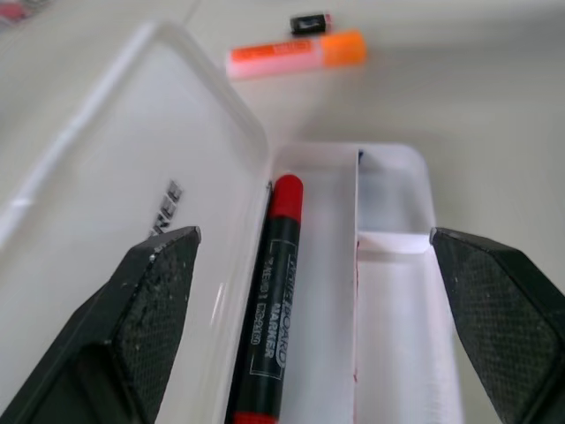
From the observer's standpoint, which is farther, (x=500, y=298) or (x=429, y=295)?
(x=429, y=295)

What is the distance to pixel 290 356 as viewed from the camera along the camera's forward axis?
149 mm

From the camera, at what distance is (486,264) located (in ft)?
0.244

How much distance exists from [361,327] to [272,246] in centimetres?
5.4

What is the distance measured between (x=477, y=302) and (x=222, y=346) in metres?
0.099

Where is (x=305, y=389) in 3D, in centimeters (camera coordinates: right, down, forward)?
(1.0, 7.2, 14.1)

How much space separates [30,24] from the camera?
381 millimetres

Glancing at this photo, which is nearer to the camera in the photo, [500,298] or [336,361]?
[500,298]

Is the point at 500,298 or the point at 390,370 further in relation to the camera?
the point at 390,370

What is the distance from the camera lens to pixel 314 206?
0.637 ft

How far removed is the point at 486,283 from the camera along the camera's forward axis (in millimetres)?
74

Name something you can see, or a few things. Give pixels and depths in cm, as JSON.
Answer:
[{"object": "tray", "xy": [392, 291], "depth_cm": 16.4}]

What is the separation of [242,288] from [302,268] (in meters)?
0.033

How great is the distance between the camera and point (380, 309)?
16.0 cm

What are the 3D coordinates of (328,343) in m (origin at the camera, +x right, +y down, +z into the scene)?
(0.020, 0.056, 0.151)

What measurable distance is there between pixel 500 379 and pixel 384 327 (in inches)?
3.41

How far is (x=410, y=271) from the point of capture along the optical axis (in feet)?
0.556

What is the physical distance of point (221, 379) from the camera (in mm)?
134
